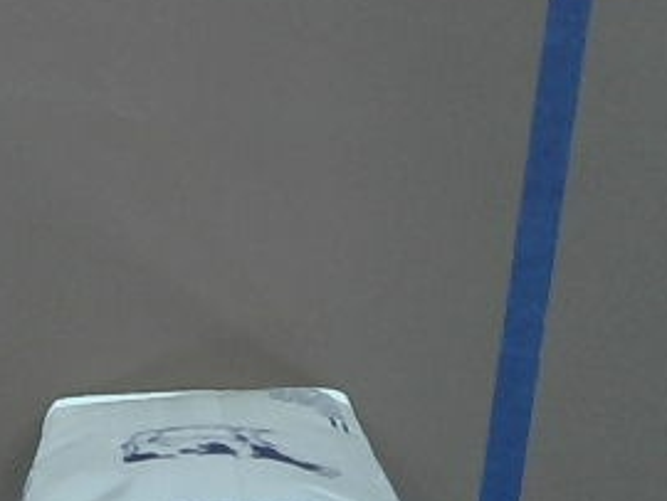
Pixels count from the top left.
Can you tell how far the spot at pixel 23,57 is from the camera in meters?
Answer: approx. 0.267 m
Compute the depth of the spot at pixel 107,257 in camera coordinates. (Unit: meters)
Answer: approx. 0.275 m
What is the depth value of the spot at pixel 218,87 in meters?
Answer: approx. 0.274 m
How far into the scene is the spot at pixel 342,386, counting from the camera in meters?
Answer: approx. 0.286 m
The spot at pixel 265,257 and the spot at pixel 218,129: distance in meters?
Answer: approx. 0.033 m
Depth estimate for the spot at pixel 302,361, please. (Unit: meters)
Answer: approx. 0.284 m
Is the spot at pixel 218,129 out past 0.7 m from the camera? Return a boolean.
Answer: false
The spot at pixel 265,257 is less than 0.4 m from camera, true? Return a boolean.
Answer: true
